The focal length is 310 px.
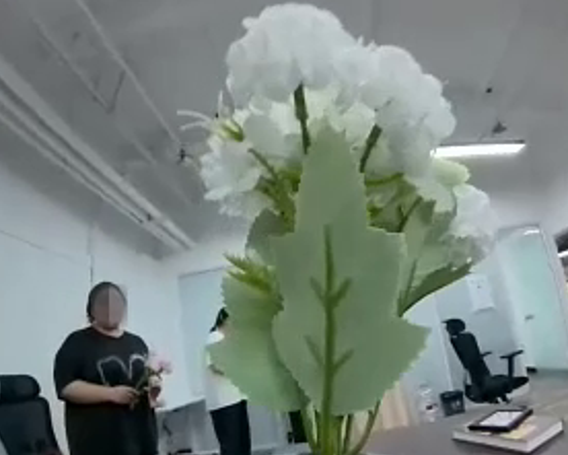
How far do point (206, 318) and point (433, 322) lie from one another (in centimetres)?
283.6

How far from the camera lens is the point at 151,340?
3314 millimetres

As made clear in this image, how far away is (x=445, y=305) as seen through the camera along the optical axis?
3413 millimetres

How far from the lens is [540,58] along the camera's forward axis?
2.68m

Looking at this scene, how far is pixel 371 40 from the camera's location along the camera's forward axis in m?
2.75

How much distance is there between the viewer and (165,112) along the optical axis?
3307 mm

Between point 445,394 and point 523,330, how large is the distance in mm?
1579

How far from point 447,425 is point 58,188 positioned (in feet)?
11.17

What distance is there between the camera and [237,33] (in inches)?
104.02

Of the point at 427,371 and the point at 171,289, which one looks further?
the point at 171,289

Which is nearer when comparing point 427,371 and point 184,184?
point 427,371

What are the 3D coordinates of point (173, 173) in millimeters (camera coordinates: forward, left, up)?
(3940, 1368, 687)

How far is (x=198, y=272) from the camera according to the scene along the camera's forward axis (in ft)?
13.36

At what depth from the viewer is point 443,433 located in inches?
26.27

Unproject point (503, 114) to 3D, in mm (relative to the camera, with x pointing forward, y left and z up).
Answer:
(3500, -2763, 1623)

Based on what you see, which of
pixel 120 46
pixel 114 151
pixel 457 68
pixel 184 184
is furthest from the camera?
pixel 184 184

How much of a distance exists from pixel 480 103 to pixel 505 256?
205.3 cm
